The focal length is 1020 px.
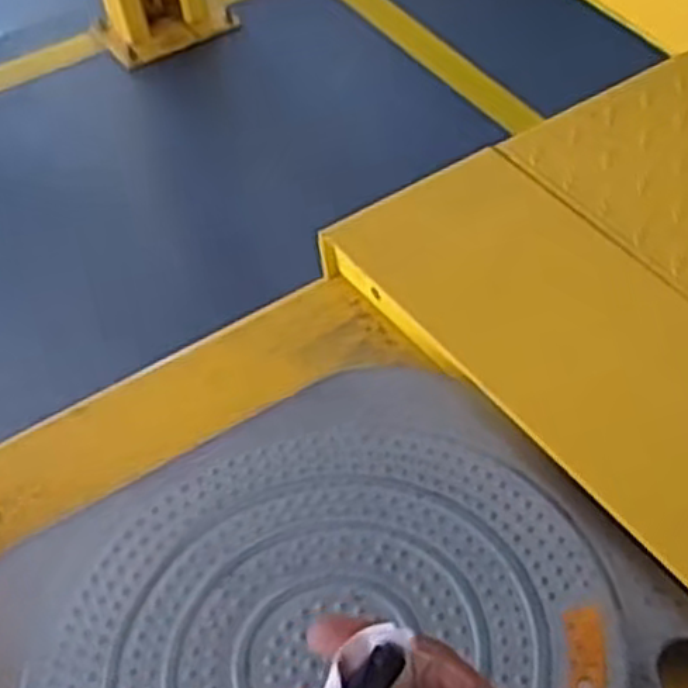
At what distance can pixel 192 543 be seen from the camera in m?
0.629

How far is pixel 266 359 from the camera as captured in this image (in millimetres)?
792

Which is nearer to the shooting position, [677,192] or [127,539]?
[127,539]

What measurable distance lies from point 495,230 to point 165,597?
0.386 m

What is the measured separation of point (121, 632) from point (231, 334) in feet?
0.925

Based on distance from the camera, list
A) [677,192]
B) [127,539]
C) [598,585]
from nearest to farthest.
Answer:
[598,585] < [127,539] < [677,192]

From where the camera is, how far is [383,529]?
24.32 inches

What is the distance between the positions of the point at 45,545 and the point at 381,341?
284 mm

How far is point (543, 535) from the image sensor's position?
602mm

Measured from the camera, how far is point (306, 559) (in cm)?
61.1

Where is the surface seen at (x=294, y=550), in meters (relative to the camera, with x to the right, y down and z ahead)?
(-0.029, 0.125, 0.616)

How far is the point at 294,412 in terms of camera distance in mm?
692

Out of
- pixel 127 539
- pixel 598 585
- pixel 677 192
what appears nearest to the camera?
pixel 598 585

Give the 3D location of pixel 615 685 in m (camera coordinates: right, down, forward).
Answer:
(0.149, 0.189, 0.533)

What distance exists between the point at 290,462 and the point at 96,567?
132mm

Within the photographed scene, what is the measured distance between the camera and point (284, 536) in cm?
62.4

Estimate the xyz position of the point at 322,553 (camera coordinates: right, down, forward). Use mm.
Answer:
(-12, 127, 612)

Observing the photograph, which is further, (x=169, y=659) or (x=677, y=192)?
(x=677, y=192)

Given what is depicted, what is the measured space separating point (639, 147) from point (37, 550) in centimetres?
55.0

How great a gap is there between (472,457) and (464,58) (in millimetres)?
2276

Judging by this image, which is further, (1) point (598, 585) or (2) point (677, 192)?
(2) point (677, 192)

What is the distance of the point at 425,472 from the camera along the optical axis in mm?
644

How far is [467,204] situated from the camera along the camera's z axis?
0.822 m
